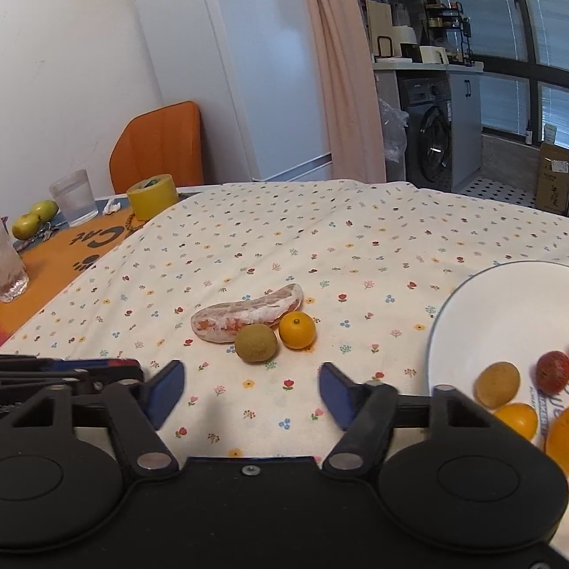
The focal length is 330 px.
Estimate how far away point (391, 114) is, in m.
1.123
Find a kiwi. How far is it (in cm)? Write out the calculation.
Pixel: (254, 344)
Edges: (234, 344), (277, 341)
Apparent size = sqrt((277 - 234)**2 + (344 - 341)**2) = 43 px
Physical size ~ 2.9 cm
Depth = focal length * physical size / apparent size = 330 * 2.9 / 43 = 22.3 cm
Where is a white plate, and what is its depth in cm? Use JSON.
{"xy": [515, 313], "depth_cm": 16.5}
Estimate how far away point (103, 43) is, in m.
0.907
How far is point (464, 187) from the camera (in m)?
1.855
